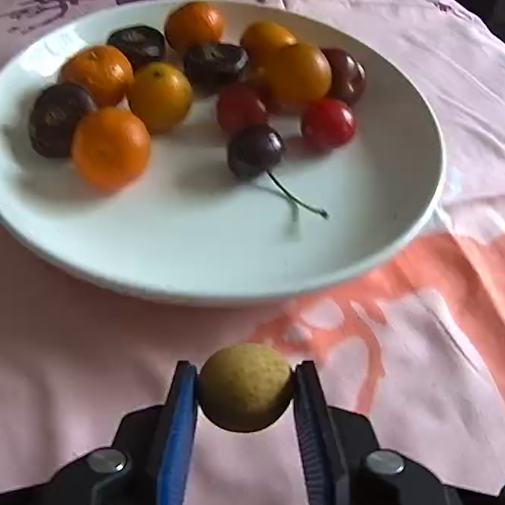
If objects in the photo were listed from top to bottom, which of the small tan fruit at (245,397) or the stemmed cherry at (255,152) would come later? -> the small tan fruit
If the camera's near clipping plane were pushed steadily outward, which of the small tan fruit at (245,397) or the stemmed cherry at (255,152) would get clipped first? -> the small tan fruit
